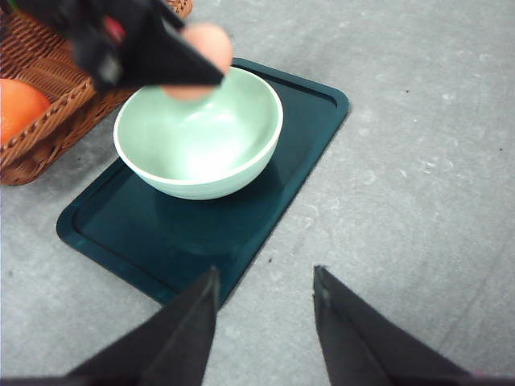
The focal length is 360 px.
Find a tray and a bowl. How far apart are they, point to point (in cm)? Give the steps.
Tray: at (273, 210), depth ≈ 30.5 cm
Bowl: at (202, 137), depth ≈ 33.8 cm
Offset across the image ≈ 9.3 cm
Depth offset = 33.8 - 30.5 = 3.3 cm
Straight-line distance = √(offset across the image² + depth offset²) = √(9.3² + 3.3²) = 9.9 cm
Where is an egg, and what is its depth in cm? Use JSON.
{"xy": [212, 43], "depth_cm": 24.3}
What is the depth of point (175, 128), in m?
0.331
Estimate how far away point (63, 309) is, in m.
0.271
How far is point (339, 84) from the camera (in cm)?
39.9
